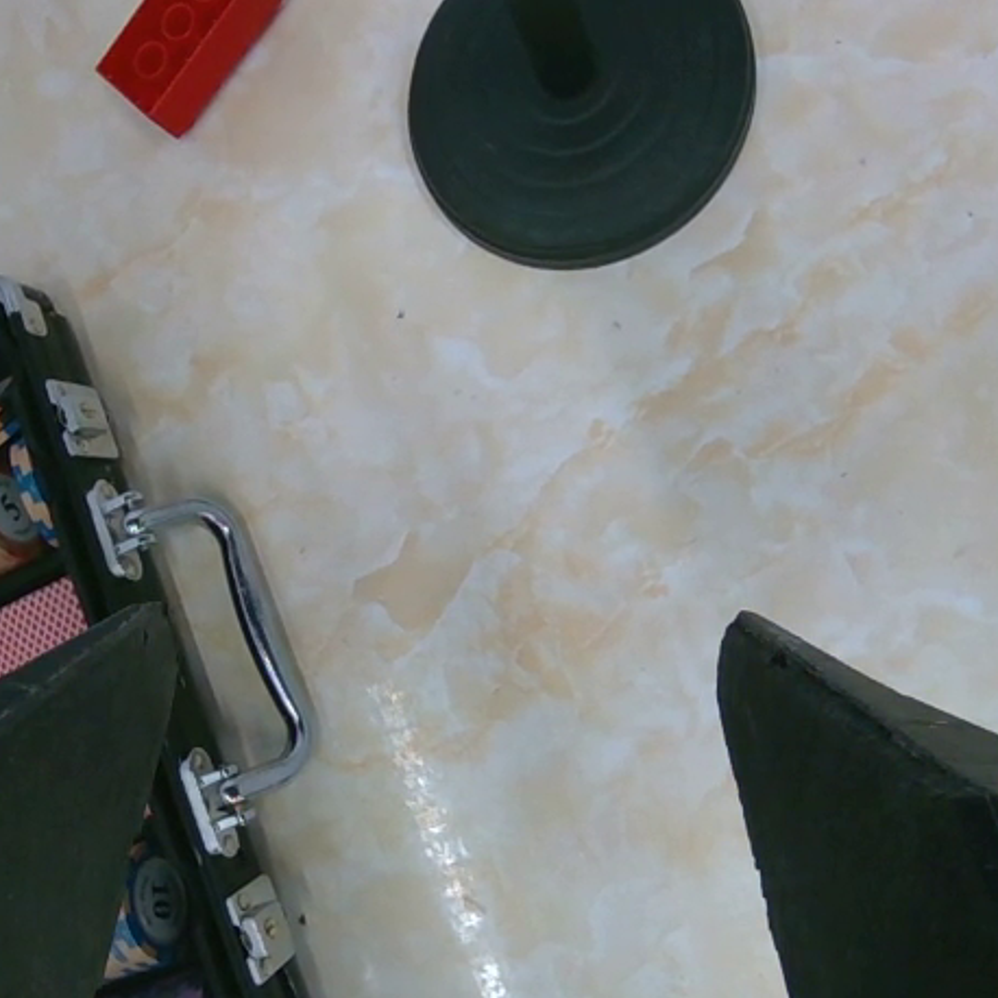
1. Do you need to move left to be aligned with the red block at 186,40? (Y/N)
Y
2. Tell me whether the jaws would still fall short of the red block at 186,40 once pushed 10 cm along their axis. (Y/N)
Y
